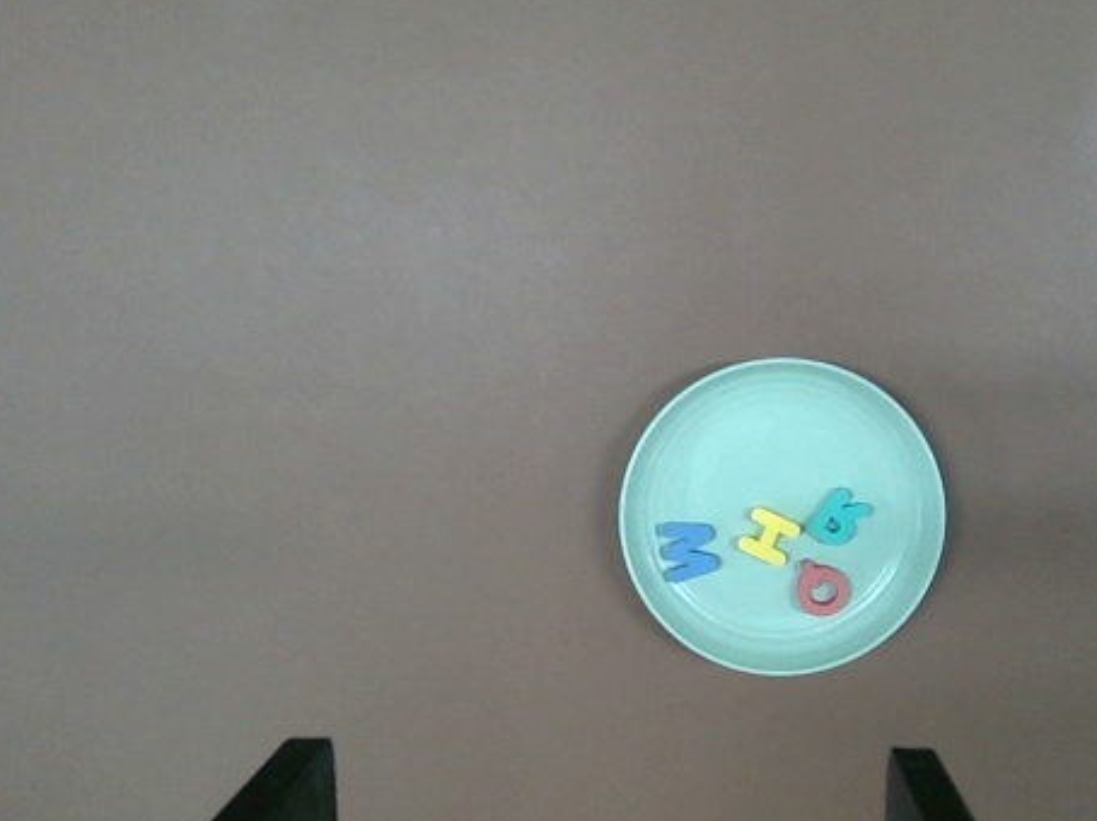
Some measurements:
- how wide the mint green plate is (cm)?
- 19.9 centimetres.
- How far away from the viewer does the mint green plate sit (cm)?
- 58.9 centimetres.
